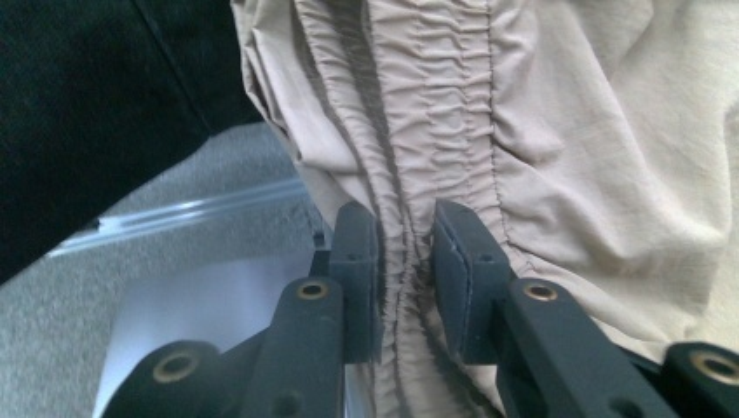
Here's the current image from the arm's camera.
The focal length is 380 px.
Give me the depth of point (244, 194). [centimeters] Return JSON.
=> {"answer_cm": 113.6}
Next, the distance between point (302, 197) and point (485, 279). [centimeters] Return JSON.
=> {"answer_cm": 107.5}
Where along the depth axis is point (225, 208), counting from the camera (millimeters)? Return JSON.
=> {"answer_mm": 1109}
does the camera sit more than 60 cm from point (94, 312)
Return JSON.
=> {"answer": true}
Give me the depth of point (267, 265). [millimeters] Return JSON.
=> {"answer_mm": 214}
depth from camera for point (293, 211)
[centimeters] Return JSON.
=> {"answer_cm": 109.5}
